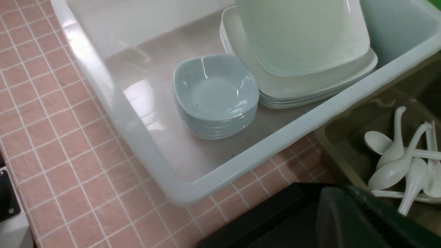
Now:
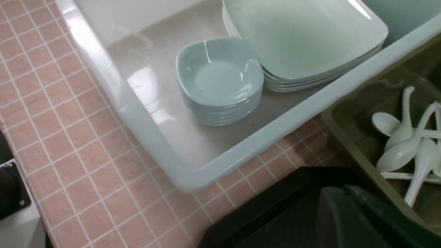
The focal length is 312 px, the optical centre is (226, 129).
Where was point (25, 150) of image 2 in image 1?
[17, 158]
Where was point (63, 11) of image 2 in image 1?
[63, 25]
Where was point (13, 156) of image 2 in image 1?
[5, 164]
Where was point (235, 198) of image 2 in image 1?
[227, 212]
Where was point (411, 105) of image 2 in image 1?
[403, 125]
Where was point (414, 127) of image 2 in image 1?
[405, 146]
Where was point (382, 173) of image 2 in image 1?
[373, 191]
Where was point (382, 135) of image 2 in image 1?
[374, 153]
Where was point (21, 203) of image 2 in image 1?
[10, 211]
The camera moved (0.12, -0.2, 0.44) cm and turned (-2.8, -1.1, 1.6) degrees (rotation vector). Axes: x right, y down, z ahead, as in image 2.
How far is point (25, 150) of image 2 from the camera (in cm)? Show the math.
In image 1: (17, 158)
Lens distortion: small
Without the rotation = (17, 158) rotated by (2.8, 1.1, -1.6) degrees = (27, 148)
Disparity in x = 27 − 25 = 2 px, too small to triangulate
Depth by eye ≈ 49.5 cm
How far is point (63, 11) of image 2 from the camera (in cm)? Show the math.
In image 1: (63, 25)
Lens distortion: small
Without the rotation = (63, 25) rotated by (2.8, 1.1, -1.6) degrees = (65, 13)
Disparity in x = 65 − 63 = 2 px, too small to triangulate
Depth by eye ≈ 43.8 cm
